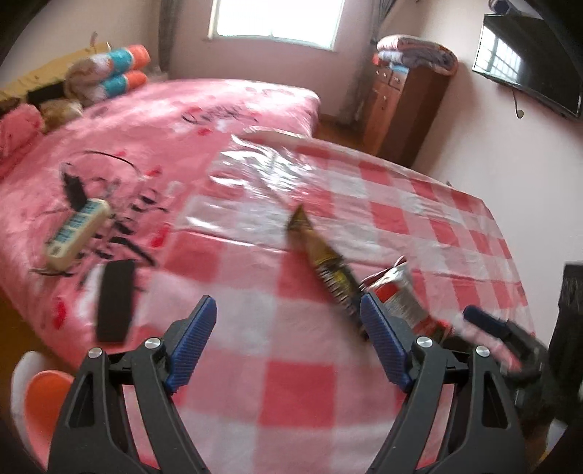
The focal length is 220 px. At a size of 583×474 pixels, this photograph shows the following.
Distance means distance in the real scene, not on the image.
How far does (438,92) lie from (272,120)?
1.209 meters

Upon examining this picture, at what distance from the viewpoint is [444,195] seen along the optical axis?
371mm

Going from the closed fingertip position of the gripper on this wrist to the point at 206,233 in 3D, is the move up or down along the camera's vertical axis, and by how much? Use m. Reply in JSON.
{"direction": "up", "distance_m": 0.039}

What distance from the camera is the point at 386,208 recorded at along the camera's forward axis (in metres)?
0.299

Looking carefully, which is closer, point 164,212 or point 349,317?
point 349,317

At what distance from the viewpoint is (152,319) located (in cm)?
15.1

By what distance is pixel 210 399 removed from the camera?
123mm

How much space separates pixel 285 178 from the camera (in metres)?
0.301

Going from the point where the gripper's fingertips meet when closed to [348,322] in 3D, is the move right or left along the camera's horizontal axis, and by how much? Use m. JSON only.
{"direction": "right", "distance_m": 0.053}

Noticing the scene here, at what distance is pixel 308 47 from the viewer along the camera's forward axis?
1.682 metres

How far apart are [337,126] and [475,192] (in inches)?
69.11

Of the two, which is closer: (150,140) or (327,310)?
(327,310)

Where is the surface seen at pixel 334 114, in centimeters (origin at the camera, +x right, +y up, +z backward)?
(52.2, 140.4, -221.5)

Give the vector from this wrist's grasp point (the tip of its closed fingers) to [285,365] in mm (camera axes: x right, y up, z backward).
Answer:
(-2, -62, -21)

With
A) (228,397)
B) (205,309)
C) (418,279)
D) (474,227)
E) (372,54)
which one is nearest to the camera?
(205,309)

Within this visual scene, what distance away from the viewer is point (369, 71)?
1.737 m

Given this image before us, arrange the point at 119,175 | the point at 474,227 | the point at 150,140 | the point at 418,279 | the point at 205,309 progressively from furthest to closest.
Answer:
the point at 150,140 → the point at 119,175 → the point at 474,227 → the point at 418,279 → the point at 205,309

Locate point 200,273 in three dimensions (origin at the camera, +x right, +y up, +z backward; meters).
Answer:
(-0.079, -0.032, -0.188)

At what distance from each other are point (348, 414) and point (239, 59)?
2.745 meters

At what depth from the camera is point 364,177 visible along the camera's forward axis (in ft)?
1.124

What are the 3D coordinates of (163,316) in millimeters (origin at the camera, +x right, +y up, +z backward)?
(-104, -65, -156)

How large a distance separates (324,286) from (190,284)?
4.79 inches

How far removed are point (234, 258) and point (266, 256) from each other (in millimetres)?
31

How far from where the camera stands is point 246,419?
118mm

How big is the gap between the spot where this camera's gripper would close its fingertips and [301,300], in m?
0.064

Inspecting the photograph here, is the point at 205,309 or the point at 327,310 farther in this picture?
the point at 327,310

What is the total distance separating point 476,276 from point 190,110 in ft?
3.328
